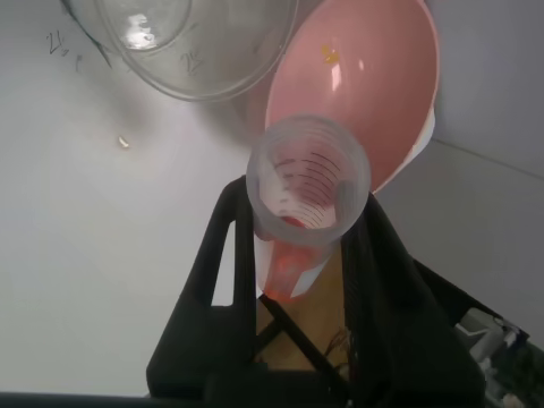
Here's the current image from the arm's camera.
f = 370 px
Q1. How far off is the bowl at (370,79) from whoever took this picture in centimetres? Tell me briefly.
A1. About 29.6 centimeters from the camera.

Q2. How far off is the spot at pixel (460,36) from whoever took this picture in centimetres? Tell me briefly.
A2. About 32.5 centimeters from the camera.

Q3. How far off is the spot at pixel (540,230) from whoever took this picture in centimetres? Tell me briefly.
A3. About 40.7 centimeters from the camera.

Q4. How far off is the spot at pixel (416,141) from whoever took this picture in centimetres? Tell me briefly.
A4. About 29.2 centimeters from the camera.

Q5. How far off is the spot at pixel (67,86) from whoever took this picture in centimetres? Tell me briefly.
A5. About 21.1 centimeters from the camera.

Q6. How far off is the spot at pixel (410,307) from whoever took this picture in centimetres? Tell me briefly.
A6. About 8.0 centimeters from the camera.

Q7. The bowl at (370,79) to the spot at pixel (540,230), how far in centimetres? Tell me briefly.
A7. Just about 27.6 centimeters.

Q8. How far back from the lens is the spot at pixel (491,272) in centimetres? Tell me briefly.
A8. About 55.2 centimeters from the camera.

